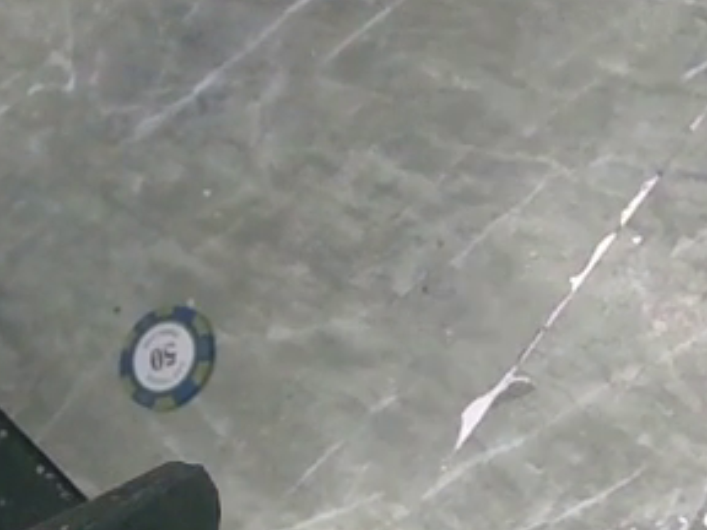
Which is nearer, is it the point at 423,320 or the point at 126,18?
the point at 423,320

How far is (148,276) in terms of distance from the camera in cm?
43.6

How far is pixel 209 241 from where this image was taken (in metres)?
0.43

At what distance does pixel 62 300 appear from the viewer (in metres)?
0.45

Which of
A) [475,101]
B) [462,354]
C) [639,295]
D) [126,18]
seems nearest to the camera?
[639,295]

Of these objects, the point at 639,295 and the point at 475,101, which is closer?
the point at 639,295

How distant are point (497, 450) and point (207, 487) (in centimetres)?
20.3

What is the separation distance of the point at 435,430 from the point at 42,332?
7.00 inches

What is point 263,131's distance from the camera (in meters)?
0.43

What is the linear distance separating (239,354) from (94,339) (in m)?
0.07

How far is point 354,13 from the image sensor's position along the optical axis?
16.98 inches

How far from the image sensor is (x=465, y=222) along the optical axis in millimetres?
379

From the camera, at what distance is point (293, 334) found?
1.304 feet

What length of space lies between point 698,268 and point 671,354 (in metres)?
0.03

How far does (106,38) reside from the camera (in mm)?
488

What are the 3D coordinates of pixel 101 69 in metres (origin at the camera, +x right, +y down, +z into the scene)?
(-0.102, -0.081, 0.483)

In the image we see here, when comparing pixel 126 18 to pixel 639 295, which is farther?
pixel 126 18

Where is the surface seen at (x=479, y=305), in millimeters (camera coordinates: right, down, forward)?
(44, 14, 366)

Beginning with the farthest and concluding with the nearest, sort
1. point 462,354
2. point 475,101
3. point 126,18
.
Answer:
1. point 126,18
2. point 475,101
3. point 462,354

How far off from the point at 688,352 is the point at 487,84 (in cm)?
12.7

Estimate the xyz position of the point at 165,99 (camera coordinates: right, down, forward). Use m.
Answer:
(-0.073, -0.066, 0.462)

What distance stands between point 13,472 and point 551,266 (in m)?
0.23

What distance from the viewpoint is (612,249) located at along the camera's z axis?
350 millimetres
